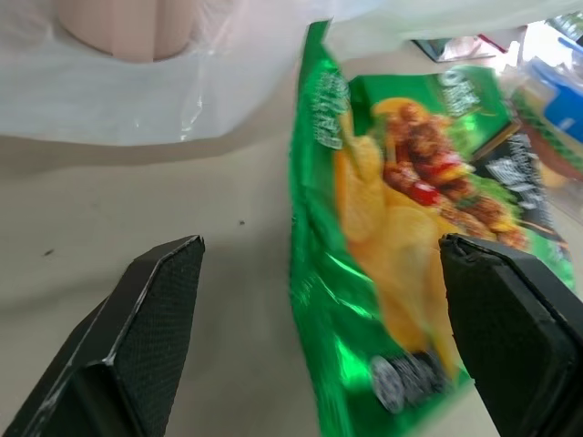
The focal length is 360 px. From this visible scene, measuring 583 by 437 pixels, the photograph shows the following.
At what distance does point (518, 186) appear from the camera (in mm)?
152

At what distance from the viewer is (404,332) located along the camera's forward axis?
0.351 feet

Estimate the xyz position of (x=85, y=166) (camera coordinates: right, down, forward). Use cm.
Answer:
(-7.1, -1.8, 12.5)

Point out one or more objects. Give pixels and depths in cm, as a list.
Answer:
- green snack packet (402, 228): 12.6 cm

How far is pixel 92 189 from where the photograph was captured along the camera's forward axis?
4.77 inches

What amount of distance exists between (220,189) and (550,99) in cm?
23.6

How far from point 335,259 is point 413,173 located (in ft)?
0.176

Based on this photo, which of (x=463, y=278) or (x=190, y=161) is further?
(x=190, y=161)

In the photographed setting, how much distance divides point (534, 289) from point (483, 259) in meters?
0.013

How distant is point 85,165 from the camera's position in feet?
0.410

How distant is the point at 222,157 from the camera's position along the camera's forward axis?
0.497ft

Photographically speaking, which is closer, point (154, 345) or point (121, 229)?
point (154, 345)

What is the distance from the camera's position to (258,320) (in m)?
0.111

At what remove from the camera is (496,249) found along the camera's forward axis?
0.079m

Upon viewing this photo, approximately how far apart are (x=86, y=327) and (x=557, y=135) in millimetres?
298

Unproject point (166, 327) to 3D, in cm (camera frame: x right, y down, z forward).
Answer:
(-2.5, 2.2, 7.4)

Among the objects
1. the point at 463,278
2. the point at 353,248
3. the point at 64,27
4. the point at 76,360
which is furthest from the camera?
the point at 64,27

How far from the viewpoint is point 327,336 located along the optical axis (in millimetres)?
97
